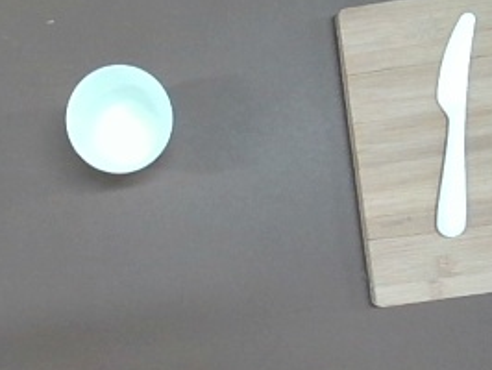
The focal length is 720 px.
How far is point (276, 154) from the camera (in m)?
0.584
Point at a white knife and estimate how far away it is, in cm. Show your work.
Location: (455, 61)
Edges: (448, 236), (457, 21)
Apparent span = sqrt((457 - 448)^2 + (236 - 21)^2) = 215 px
True span ≈ 16.7 cm
Distance = focal length * true span / apparent span = 720 * 16.7 / 215 = 55.9 cm
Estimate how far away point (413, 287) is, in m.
0.577
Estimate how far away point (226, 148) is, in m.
0.585
